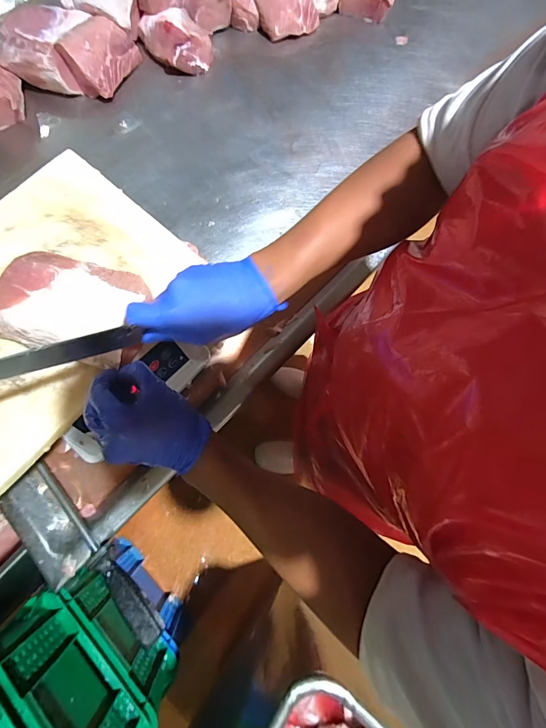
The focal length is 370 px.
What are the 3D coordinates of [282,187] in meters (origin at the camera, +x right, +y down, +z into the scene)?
(0.018, -0.353, 0.682)

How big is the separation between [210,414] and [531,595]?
0.458 meters

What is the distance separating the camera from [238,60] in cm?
77.4

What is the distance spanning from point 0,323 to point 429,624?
0.464 metres

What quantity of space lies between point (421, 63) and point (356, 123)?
10.53 inches

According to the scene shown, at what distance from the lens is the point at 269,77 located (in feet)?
2.465

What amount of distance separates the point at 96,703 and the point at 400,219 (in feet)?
3.154

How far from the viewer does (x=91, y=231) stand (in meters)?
0.447

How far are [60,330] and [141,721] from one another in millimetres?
828

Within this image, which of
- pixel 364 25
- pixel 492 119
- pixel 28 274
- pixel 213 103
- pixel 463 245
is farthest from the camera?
pixel 364 25

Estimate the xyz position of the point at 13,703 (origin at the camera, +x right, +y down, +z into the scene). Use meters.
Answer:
(-0.387, 0.488, 0.605)

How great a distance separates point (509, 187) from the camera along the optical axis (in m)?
0.197

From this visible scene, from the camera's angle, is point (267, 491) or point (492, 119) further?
point (267, 491)

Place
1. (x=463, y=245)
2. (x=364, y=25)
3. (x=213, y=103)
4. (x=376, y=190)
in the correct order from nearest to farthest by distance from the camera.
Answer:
(x=463, y=245) → (x=376, y=190) → (x=213, y=103) → (x=364, y=25)

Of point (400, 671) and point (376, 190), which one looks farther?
point (376, 190)

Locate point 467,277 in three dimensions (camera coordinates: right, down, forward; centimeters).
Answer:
(11.0, -5.2, 21.6)

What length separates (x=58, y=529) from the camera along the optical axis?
0.536m

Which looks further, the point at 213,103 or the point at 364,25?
the point at 364,25

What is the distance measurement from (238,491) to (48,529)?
33.5 cm

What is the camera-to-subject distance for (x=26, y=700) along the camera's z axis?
62.4 cm

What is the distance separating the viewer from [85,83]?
0.680 metres

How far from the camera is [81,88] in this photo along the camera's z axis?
68.8cm

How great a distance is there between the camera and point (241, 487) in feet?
1.246
